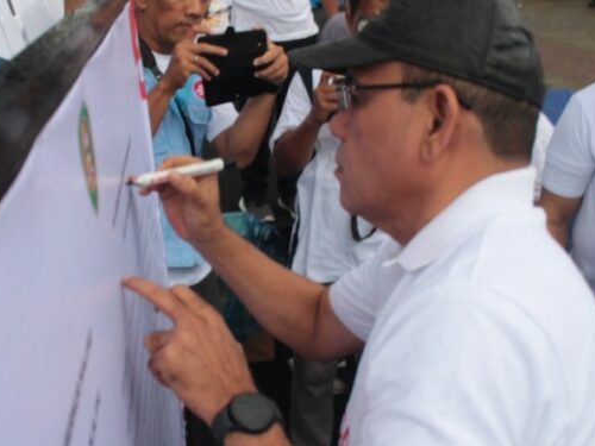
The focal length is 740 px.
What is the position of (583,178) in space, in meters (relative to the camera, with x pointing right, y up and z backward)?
(0.76, 0.12, -2.02)

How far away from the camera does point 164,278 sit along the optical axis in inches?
53.3

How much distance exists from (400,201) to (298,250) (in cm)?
119

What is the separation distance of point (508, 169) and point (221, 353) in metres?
0.47

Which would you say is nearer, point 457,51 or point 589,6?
point 457,51

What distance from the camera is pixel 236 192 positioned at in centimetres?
448

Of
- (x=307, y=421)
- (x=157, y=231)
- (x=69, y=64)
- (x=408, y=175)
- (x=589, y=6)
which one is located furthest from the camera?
(x=589, y=6)

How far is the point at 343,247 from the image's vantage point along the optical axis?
6.86ft

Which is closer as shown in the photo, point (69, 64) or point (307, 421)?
point (69, 64)

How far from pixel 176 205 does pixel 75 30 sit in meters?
0.66

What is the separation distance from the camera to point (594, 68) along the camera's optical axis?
25.3 ft

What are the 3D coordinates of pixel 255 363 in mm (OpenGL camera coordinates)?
(-174, -578, -3040)

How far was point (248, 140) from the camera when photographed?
2.09m

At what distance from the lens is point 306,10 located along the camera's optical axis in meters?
4.69

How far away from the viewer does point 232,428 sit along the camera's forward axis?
3.23ft

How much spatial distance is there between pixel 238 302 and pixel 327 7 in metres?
3.25

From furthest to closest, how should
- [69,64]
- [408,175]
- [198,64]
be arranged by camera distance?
1. [198,64]
2. [408,175]
3. [69,64]

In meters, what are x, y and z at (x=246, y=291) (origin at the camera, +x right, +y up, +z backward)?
(-0.10, -0.14, -1.45)

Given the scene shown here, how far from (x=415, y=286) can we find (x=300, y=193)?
4.19ft

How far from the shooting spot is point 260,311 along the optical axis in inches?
57.6

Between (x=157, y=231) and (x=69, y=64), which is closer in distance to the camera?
(x=69, y=64)

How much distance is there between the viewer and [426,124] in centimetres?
98

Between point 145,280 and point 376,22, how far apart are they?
1.58 feet
